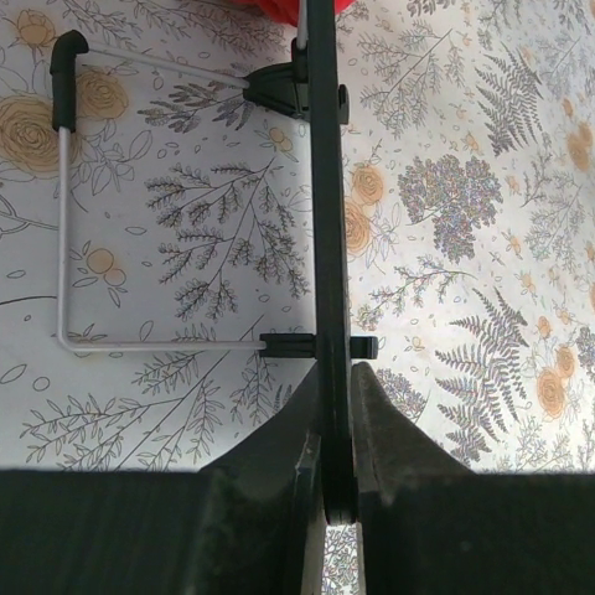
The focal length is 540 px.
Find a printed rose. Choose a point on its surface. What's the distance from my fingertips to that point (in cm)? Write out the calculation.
Where the fingertips would meet: pixel (342, 373), depth ≈ 14.9 cm
Printed rose: pixel (103, 102), depth ≈ 26.8 cm
Ahead = object depth − fingertip depth = 26.8 − 14.9 = 11.9 cm
Right of the fingertips ≈ -12.3 cm
Down from the fingertips ≈ -12.1 cm
Straight-line distance = √(ahead² + right² + down²) = √(11.9² + (-12.3)² + (-12.1)²) = 21.0 cm
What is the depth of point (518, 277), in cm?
46.1
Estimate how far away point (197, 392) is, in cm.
26.5
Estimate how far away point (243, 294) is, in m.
0.293
